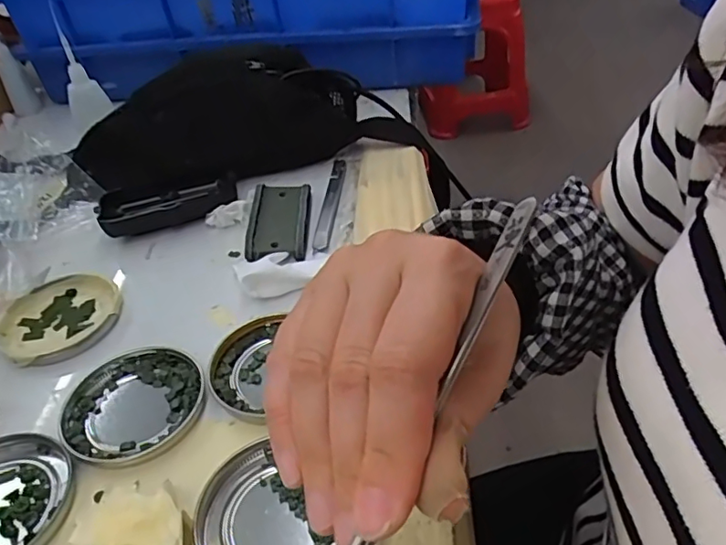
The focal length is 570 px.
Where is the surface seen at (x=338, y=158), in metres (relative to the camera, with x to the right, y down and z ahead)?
(-0.023, -0.106, 0.530)

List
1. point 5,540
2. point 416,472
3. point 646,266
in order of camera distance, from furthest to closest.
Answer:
point 646,266 → point 5,540 → point 416,472

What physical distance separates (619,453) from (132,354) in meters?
0.280

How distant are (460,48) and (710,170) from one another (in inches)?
16.64

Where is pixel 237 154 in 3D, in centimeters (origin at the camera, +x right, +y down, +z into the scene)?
(-10.8, -10.1, 49.1)

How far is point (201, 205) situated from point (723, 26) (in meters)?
0.377

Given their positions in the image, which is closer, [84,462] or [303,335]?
[303,335]

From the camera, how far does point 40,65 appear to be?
70.4 centimetres

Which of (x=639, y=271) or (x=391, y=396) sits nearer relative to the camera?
(x=391, y=396)

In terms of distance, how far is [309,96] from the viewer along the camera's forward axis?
19.58 inches

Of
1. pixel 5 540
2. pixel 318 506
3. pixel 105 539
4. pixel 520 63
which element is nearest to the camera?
pixel 318 506

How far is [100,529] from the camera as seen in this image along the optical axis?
24.0 centimetres

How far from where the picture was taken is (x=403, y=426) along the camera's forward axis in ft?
0.481

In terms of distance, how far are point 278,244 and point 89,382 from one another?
155 mm

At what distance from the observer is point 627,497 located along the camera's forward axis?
0.668 feet

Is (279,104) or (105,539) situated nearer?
(105,539)

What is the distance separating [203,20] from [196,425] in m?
0.482

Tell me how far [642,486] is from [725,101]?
0.504ft

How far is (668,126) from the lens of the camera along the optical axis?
274 mm

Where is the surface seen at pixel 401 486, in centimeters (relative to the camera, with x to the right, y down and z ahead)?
(1.0, 5.5, 14.6)

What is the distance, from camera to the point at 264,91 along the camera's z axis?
0.465 m

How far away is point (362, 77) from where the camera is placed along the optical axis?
0.609m

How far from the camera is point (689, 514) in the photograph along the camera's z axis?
173 mm
